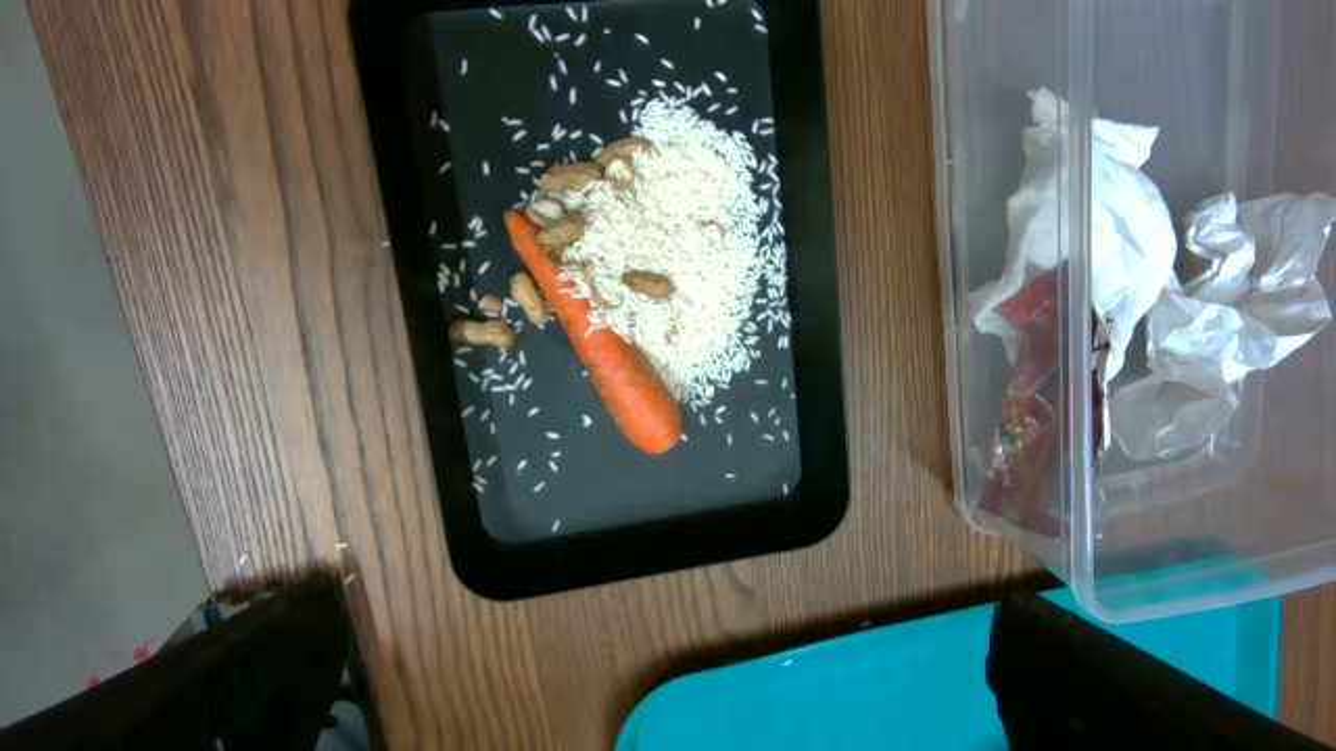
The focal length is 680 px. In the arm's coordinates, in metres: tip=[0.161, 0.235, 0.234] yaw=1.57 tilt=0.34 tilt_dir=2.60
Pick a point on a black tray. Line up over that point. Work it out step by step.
Black tray: at (633, 514)
Going straight down, the gripper lands at: (578, 367)
Offset right in the picture ~ 0.027 m
Offset up in the picture ~ -0.077 m
Picture right, in the arm's axes = (cos(yaw), sin(yaw)) = (cos(1.57), sin(1.57)) = (0.001, 1.000)
Picture up, in the arm's axes = (-sin(yaw), cos(yaw)) = (-1.000, 0.001)
Move = offset right * picture right + offset up * picture up = 0.027 * (0.001, 1.000) + (-0.077) * (-1.000, 0.001) = (0.077, 0.027) m
Goal = tip + move = (0.161, 0.235) + (0.077, 0.027) = (0.238, 0.262) m
Distance to move = sqrt(0.077**2 + 0.027**2) = 0.082 m
Lined up before moving (within 0.02 m)? 0.082 >= 0.02, so no
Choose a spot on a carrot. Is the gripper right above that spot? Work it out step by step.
Carrot: at (637, 399)
Going straight down, the gripper lands at: (578, 367)
Offset right in the picture ~ 0.026 m
Offset up in the picture ~ -0.013 m
Picture right, in the arm's axes = (cos(yaw), sin(yaw)) = (cos(1.57), sin(1.57)) = (0.001, 1.000)
Picture up, in the arm's axes = (-sin(yaw), cos(yaw)) = (-1.000, 0.001)
Move = offset right * picture right + offset up * picture up = 0.026 * (0.001, 1.000) + (-0.013) * (-1.000, 0.001) = (0.013, 0.026) m
Goal = tip + move = (0.161, 0.235) + (0.013, 0.026) = (0.174, 0.261) m
Distance to move = sqrt(0.013**2 + 0.026**2) = 0.029 m
Lined up (within 0.02 m)? 0.029 >= 0.02, so no
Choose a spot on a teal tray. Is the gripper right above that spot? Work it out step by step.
Teal tray: at (879, 689)
Going straight down, the gripper lands at: (578, 367)
Offset right in the picture ~ 0.172 m
Offset up in the picture ~ -0.193 m
Picture right, in the arm's axes = (cos(yaw), sin(yaw)) = (cos(1.57), sin(1.57)) = (0.001, 1.000)
Picture up, in the arm's axes = (-sin(yaw), cos(yaw)) = (-1.000, 0.001)
Move = offset right * picture right + offset up * picture up = 0.172 * (0.001, 1.000) + (-0.193) * (-1.000, 0.001) = (0.193, 0.172) m
Goal = tip + move = (0.161, 0.235) + (0.193, 0.172) = (0.354, 0.407) m
Distance to move = sqrt(0.193**2 + 0.172**2) = 0.259 m
Lined up (within 0.02 m)? 0.259 >= 0.02, so no
